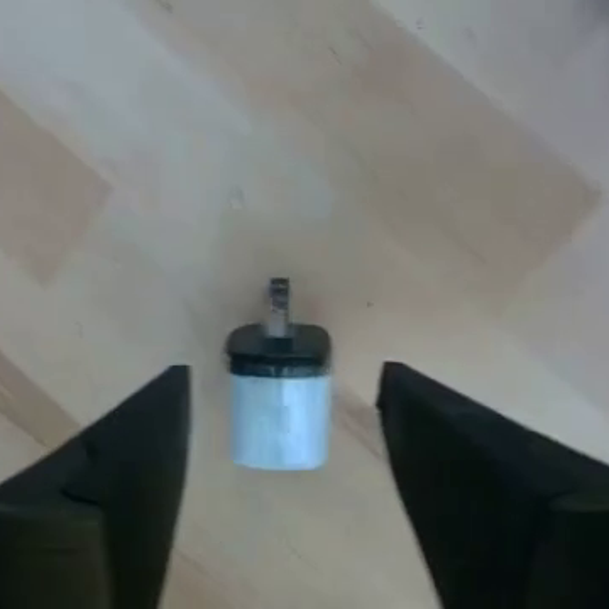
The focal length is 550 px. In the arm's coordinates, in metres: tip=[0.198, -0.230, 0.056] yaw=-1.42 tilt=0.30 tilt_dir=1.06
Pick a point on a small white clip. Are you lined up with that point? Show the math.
Small white clip: at (278, 403)
Where the gripper would land: (322, 346)
Error right in the picture ≈ -0.010 m
Error up in the picture ≈ -0.013 m
Picture right, in the arm's axes = (cos(yaw), sin(yaw)) = (cos(-1.42), sin(-1.42)) = (0.150, -0.989)
Picture up, in the arm's axes = (-sin(yaw), cos(yaw)) = (0.989, 0.150)
Move = error right × picture right + error up × picture up = -0.010 × (0.150, -0.989) + (-0.013) × (0.989, 0.150) = (-0.014, 0.008) m
Goal = tip + move = (0.198, -0.230) + (-0.014, 0.008) = (0.184, -0.222) m
Distance to move = √((-0.014)² + 0.008²) = 0.016 m
Lined up (within 0.02 m)? 0.016 < 0.02, so yes
